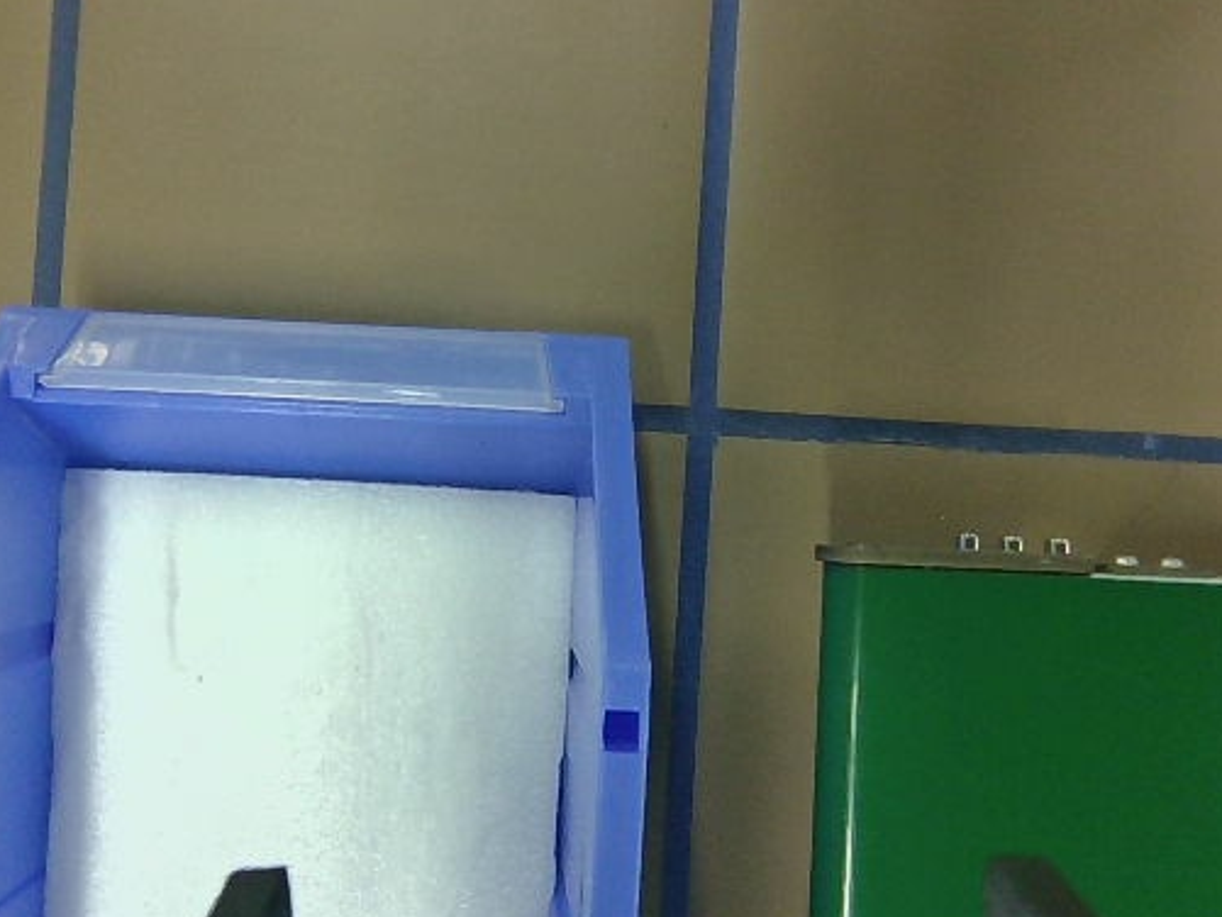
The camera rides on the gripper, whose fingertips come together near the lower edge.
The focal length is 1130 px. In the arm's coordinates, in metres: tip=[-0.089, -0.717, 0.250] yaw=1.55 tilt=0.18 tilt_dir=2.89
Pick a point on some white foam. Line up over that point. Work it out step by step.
White foam: pixel (315, 669)
Going straight down, the gripper lands at: (560, 697)
Gap right in the image ≈ -0.081 m
Gap up in the image ≈ 0.010 m
Image right, in the arm's axes = (cos(yaw), sin(yaw)) = (cos(1.55), sin(1.55)) = (0.021, 1.000)
Image up, in the arm's axes = (-sin(yaw), cos(yaw)) = (-1.000, 0.021)
Move = gap right × image right + gap up × image up = -0.081 × (0.021, 1.000) + 0.010 × (-1.000, 0.021) = (-0.012, -0.081) m
Target = tip + move = (-0.089, -0.717) + (-0.012, -0.081) = (-0.101, -0.798) m
Distance to move = √((-0.012)² + (-0.081)²) = 0.082 m
Lined up already (within 0.02 m)? 0.082 ≥ 0.02, so no
